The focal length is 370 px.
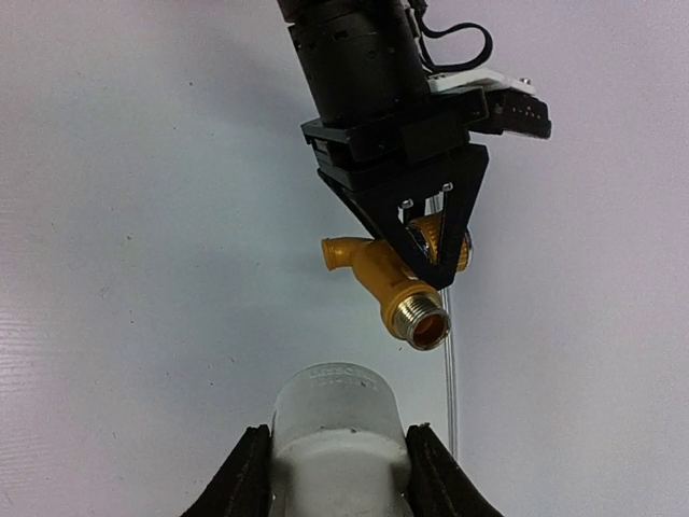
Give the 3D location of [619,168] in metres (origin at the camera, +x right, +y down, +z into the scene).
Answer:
(0.367, -0.118, 0.376)

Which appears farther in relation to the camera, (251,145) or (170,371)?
(251,145)

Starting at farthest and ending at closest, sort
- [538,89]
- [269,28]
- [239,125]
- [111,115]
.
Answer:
[538,89], [269,28], [239,125], [111,115]

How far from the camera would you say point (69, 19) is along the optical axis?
250 millimetres

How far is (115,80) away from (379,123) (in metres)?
0.30

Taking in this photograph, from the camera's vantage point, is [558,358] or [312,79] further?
[558,358]

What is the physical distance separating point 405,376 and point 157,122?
1.371 feet

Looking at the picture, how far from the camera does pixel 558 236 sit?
44.6 centimetres

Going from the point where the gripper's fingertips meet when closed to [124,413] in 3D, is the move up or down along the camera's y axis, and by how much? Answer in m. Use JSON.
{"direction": "down", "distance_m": 0.076}

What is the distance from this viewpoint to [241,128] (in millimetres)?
368

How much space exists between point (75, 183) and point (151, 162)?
0.241 ft

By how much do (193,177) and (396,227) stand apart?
237 millimetres

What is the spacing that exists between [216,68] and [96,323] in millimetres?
288

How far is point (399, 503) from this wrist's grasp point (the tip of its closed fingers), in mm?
25

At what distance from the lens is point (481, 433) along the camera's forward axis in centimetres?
51.7

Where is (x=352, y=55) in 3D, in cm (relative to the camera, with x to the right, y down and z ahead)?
(0.7, -8.7, 14.3)

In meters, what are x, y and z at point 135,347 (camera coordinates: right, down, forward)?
(-0.168, 0.073, 0.272)

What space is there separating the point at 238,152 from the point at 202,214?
80mm

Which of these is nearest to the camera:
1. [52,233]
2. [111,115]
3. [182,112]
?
[52,233]

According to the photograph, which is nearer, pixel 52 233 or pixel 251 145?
pixel 52 233

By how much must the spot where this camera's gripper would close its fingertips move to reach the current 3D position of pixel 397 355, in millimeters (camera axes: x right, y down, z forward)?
(76, 74, 370)

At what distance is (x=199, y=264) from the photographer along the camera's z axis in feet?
1.05

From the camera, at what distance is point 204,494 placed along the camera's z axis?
6.2 cm

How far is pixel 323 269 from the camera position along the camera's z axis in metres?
0.41

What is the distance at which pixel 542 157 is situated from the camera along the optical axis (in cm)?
46.4

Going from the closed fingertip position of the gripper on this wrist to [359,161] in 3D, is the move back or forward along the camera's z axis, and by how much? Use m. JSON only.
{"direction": "forward", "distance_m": 0.044}

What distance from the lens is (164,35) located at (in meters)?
0.32
